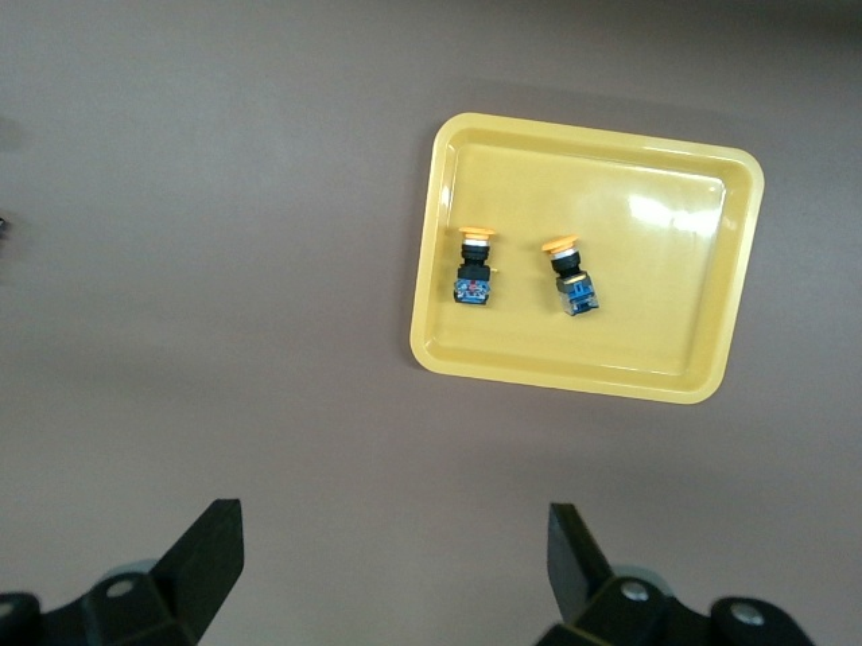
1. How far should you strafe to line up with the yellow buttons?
From here, 54 mm to the right.
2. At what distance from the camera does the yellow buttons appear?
I'd estimate 531 mm.
